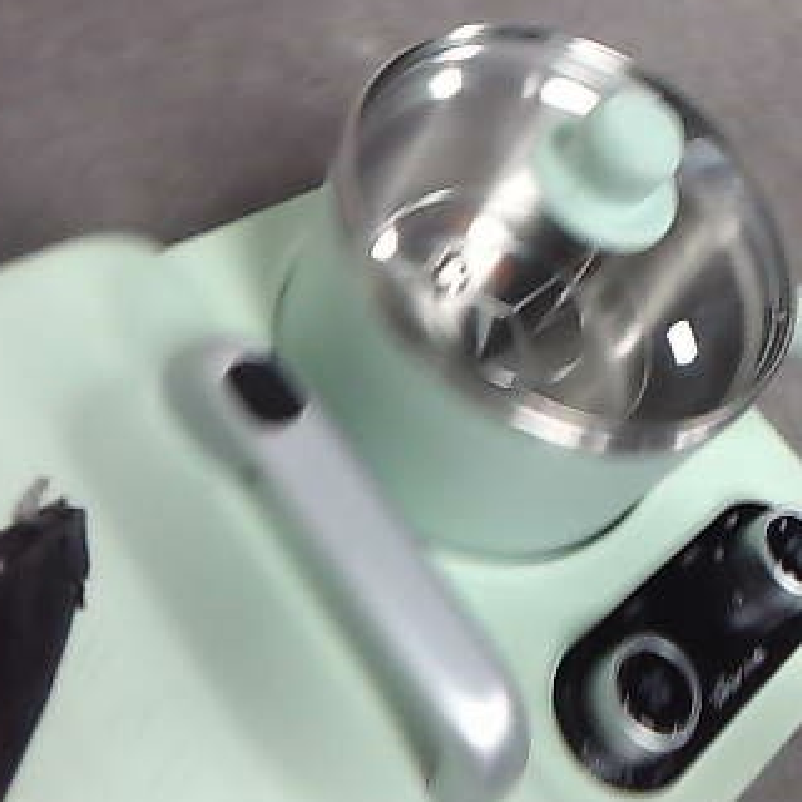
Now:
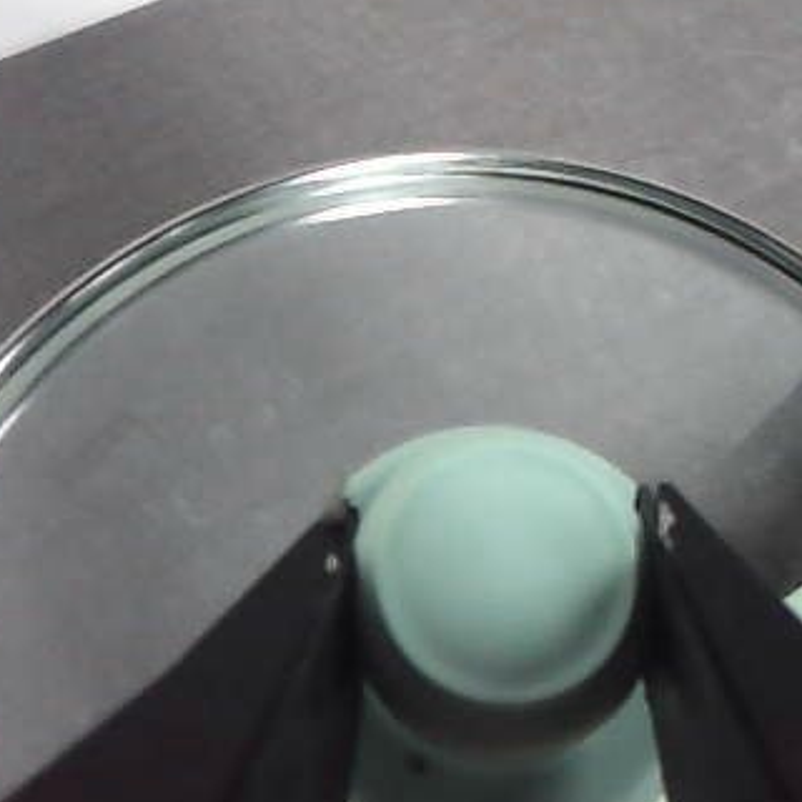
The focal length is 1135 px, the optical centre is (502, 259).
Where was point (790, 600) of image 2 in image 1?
[178, 248]
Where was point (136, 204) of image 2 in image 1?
out of view
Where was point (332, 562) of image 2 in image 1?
on the gripper
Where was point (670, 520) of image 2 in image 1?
on the gripper
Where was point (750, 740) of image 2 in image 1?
on the gripper
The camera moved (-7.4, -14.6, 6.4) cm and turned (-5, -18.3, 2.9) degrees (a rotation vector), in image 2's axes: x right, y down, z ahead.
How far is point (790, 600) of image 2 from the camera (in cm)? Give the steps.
In image 1: (178, 248)
Lens distortion: small
Without the rotation = (178, 248) rotated by (5, 18.3, -2.9) degrees = (546, 157)
Parallax in y = 157 - 600 = -443 px
Pixels from centre = 157 - 259 = -102 px
Depth = (focal length × move down - pixels from centre × move ahead) / parallax = (1135 × (-14.6) - (-102) × 6.4) / (-443) = (-16571 - (-652.8)) / (-443) = -15918.2 / (-443) = 35.9 cm
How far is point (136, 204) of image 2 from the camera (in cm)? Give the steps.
In image 1: out of view, so can't triangulate
Depth ≈ 47.4 cm
